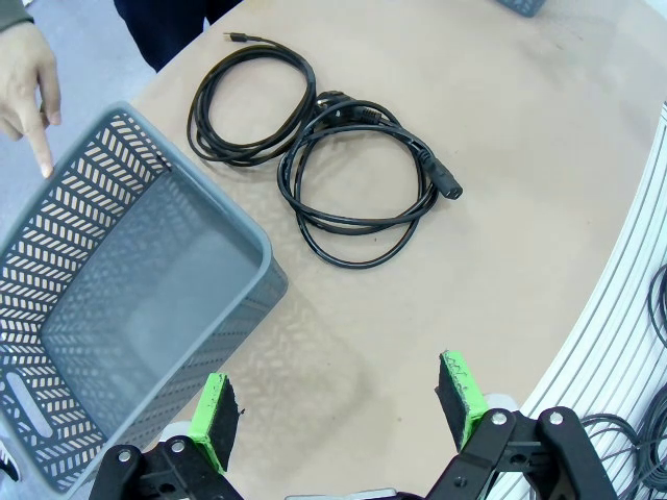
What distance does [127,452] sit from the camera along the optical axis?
0.268ft

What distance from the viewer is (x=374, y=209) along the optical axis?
37.3cm

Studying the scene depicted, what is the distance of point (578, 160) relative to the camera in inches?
14.62

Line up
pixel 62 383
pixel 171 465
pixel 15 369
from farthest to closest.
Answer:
pixel 62 383 > pixel 15 369 > pixel 171 465

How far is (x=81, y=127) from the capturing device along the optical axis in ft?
4.329

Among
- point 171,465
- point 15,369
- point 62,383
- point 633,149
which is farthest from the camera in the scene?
point 633,149

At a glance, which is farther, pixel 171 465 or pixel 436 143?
pixel 436 143

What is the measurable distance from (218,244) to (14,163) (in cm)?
174.6

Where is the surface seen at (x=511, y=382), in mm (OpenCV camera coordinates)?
(176, 126, 330)

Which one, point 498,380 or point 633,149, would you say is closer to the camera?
point 498,380

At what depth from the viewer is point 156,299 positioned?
366mm

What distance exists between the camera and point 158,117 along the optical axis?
1.364 ft

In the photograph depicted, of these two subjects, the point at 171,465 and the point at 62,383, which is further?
the point at 62,383

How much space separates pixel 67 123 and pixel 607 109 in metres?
1.868

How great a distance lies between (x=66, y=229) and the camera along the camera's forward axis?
1.062 ft

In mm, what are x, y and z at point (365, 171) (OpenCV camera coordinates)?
(33, -87, 383)

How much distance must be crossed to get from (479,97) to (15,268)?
54.5cm

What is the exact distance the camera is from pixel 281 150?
0.374 meters

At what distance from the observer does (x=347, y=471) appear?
32.2 centimetres

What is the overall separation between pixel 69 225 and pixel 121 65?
4.890ft

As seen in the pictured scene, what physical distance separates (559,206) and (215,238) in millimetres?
372

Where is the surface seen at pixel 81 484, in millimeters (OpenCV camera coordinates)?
(-202, 185, 213)

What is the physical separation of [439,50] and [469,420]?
0.448 metres
